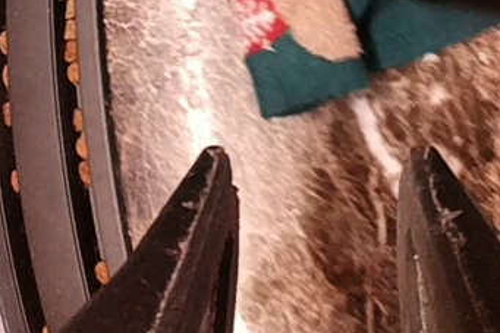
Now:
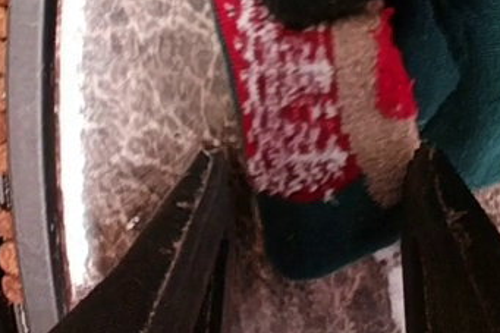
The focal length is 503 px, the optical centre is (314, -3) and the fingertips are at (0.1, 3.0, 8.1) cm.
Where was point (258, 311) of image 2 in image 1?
[253, 149]
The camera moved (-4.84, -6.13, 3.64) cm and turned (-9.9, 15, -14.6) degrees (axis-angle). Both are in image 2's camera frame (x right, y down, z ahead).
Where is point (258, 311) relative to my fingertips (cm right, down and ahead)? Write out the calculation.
Same point in image 1: (253, 149)
Lens distortion: too large to triangulate
Depth ~ 9.8 cm
Right of the camera ~ -1.3 cm
Down from the camera ~ 7.1 cm
From the fingertips = (right, down, depth) - fingertips = (-1.3, 7.1, 9.8) - (0.1, 3.0, 8.1) = (-1.4, 4.1, 1.7) cm
Between the fingers? no
